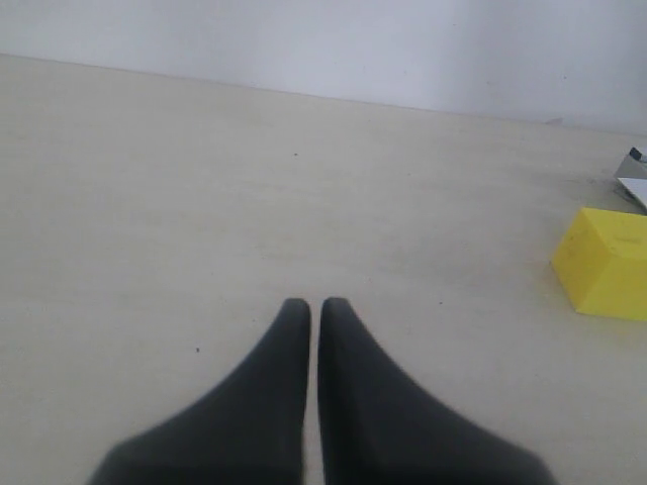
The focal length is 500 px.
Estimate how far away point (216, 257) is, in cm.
38.5
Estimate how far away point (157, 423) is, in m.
0.27
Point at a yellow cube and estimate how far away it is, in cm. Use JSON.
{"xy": [601, 257], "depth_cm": 36.6}
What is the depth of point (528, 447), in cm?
28.9
